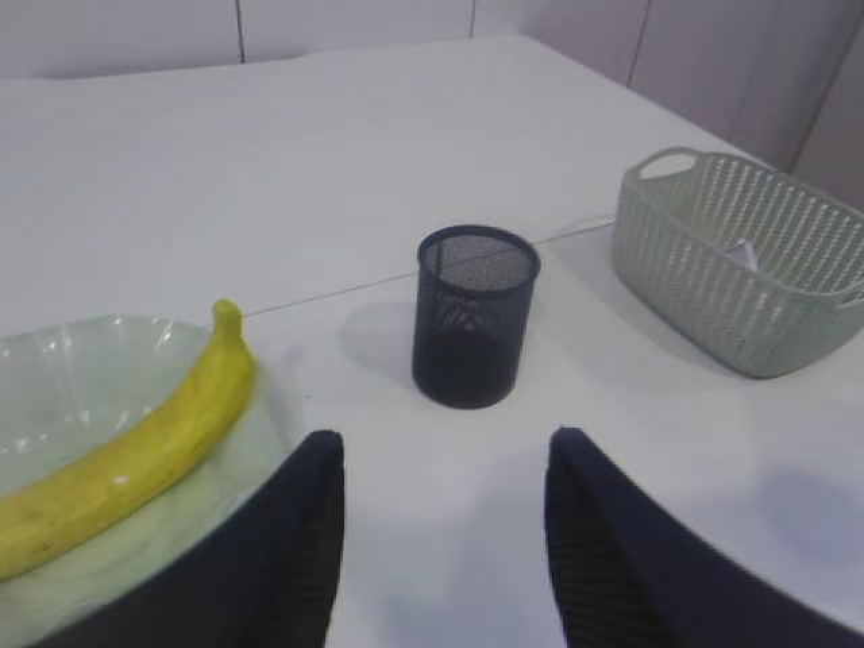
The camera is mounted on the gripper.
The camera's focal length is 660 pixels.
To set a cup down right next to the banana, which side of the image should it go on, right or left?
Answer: left
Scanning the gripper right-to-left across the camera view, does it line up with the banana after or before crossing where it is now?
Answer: after
